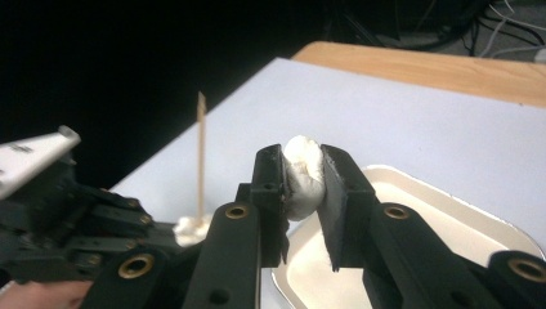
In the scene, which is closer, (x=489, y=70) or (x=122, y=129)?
(x=489, y=70)

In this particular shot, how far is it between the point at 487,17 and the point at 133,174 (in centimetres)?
170.6

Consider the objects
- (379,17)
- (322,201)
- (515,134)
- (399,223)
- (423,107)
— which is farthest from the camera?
(379,17)

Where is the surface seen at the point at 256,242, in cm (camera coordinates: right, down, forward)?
(-0.3, 1.9, 6.1)

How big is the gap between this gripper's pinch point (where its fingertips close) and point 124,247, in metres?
0.14

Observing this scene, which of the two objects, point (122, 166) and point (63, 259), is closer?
point (63, 259)

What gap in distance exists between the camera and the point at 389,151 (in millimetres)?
299

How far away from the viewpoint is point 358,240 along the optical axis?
0.255 ft

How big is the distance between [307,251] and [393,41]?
55.27 inches

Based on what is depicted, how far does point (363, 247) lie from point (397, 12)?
4.881 feet

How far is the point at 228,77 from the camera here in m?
1.06

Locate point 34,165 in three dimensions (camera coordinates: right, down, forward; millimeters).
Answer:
(-142, 6, 165)

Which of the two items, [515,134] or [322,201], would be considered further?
[515,134]

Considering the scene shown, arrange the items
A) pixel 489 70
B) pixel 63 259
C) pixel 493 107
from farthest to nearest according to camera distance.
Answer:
pixel 489 70, pixel 493 107, pixel 63 259

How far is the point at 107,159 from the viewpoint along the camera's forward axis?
2.782 ft

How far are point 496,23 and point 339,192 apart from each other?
1709mm

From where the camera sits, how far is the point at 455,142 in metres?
0.28

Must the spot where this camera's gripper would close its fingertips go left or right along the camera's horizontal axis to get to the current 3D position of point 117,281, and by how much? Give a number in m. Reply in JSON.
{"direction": "left", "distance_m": 0.038}

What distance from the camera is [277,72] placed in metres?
0.52

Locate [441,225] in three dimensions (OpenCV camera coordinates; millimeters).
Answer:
(138, 58, 226)

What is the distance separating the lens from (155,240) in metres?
0.19

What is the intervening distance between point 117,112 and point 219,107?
495 millimetres

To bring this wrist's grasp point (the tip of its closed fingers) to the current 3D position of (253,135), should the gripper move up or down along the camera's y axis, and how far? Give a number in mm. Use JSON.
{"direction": "up", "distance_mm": 37}

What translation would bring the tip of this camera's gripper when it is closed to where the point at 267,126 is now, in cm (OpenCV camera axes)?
(-1.6, -5.0, 30.1)

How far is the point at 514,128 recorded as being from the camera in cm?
26.0

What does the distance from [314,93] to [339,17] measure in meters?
1.09

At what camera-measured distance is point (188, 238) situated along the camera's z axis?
0.602 ft
